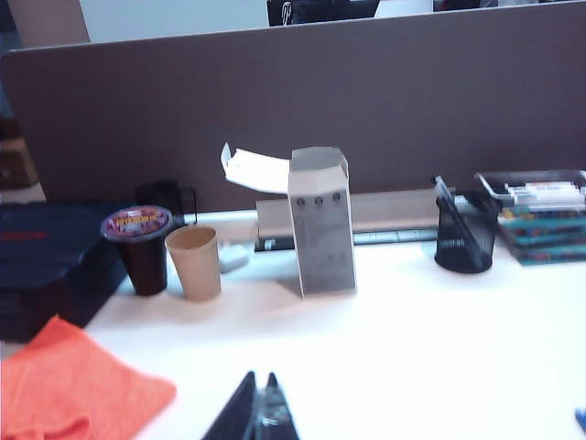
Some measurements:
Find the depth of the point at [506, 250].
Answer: about 67.0 cm
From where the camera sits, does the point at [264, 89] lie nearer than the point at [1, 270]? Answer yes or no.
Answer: no
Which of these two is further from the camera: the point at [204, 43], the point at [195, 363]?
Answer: the point at [204, 43]
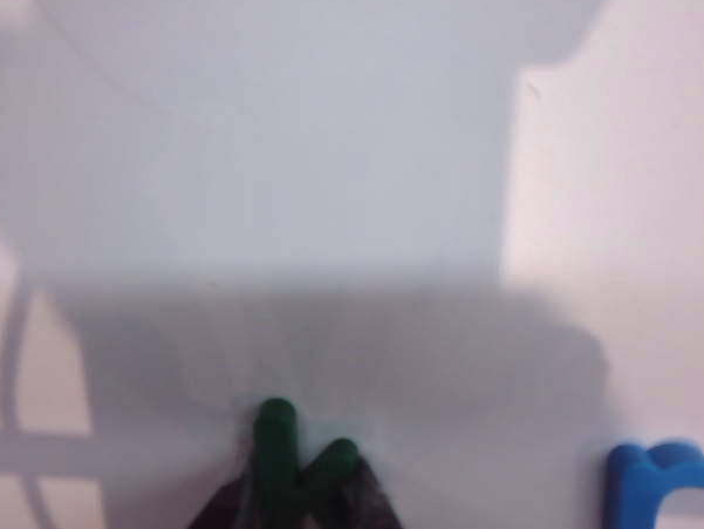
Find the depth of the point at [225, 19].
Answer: about 8.0 cm
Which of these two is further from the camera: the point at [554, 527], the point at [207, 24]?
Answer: the point at [554, 527]
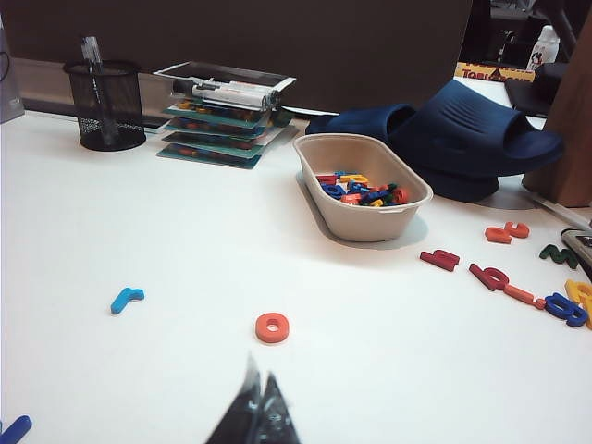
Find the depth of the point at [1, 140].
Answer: about 56.6 cm
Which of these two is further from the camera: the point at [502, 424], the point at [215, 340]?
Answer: the point at [215, 340]
